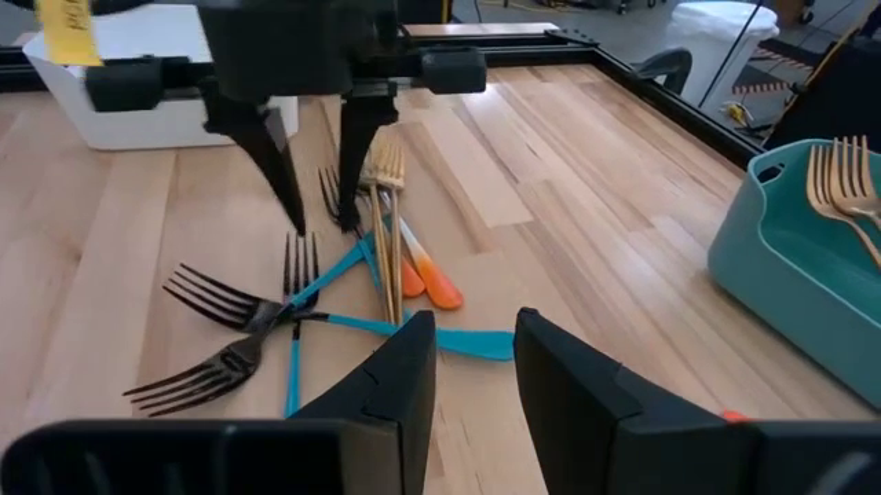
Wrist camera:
**Question:** I want to know the distance between the gripper fingertips and the teal tray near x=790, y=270.
A. 2.4 in
B. 19.3 in
C. 4.8 in
D. 9.6 in
**Answer:** D.

**Question:** The gold fork near x=855, y=197, left or right of the fingertips, and how much?
A. 11.1 in to the left
B. 11.1 in to the right
**Answer:** B.

**Question:** Would a 10 in advance of the TCP along its approach vector fall short of the gold fork near x=855, y=197?
A. Yes
B. No
**Answer:** B.

